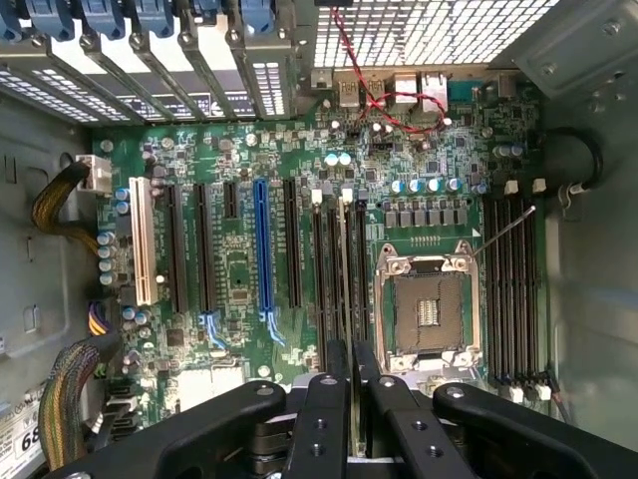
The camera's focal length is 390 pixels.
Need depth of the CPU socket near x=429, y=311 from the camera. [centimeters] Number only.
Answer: 28.7
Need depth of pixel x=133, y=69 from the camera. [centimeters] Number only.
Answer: 18.8
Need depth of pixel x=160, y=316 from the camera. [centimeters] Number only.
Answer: 27.9
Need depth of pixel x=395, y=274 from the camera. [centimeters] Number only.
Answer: 28.2
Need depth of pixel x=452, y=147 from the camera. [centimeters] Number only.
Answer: 28.6
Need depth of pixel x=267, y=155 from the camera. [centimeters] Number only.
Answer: 28.0
